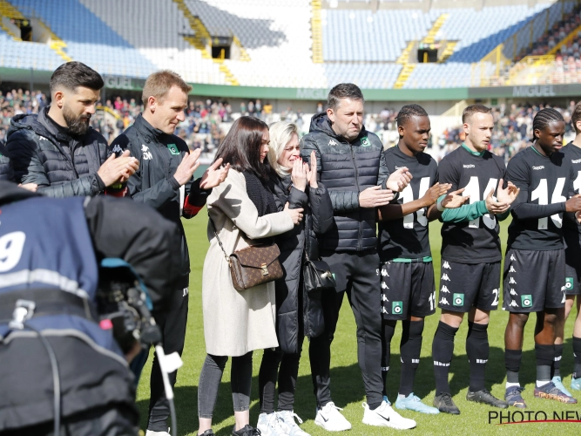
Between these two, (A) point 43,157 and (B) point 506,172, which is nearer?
(A) point 43,157

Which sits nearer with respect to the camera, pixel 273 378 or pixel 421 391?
pixel 273 378

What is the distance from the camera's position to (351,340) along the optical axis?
26.0 feet

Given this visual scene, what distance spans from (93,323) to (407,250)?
3.89 metres

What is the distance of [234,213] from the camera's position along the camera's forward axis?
469cm

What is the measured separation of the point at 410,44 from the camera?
3902cm

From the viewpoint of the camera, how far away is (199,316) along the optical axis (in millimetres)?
9086

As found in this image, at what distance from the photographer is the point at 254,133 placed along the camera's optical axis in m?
4.81

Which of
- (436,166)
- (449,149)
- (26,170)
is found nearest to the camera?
(26,170)

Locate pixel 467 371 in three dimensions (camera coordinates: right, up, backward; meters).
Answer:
(1.66, -1.44, -6.76)

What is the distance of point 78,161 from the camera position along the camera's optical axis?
4.44 m

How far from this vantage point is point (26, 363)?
2011 millimetres

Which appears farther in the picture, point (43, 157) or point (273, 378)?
point (273, 378)

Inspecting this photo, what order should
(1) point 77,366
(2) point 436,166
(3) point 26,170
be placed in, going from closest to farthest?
(1) point 77,366 → (3) point 26,170 → (2) point 436,166

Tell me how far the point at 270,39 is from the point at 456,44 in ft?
32.7

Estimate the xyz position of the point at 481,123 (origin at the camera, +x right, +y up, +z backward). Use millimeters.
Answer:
(1567, 776, -5908)

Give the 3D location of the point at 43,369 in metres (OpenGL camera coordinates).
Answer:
(-0.68, -0.42, -2.00)

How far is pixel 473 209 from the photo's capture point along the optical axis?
5635mm

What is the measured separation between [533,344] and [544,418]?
2.44 meters

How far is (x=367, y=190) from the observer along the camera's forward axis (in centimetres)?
520

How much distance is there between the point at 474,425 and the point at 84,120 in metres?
3.48

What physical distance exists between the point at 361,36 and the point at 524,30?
28.7ft

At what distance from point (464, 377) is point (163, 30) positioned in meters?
34.1
